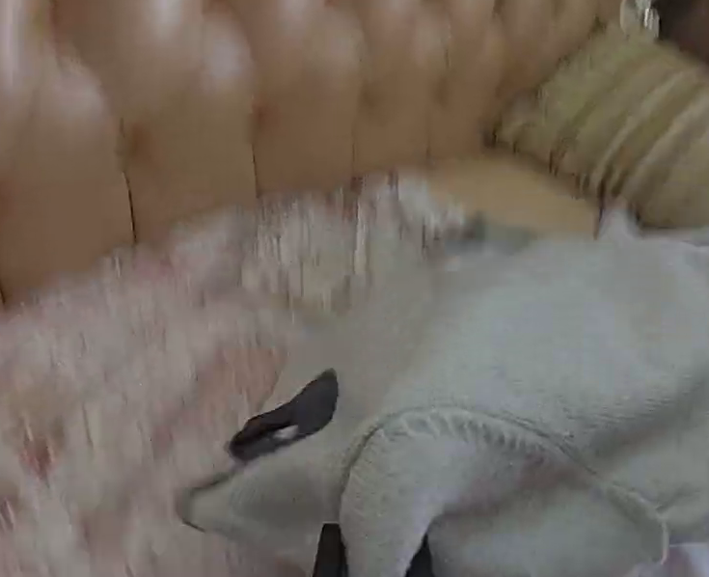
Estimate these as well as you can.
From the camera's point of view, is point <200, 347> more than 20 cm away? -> Yep
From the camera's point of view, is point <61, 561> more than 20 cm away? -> Yep
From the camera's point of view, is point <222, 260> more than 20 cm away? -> Yep
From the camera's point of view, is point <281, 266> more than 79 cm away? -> Nope
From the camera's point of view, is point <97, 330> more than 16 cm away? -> Yep
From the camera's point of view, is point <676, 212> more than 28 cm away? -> Yep
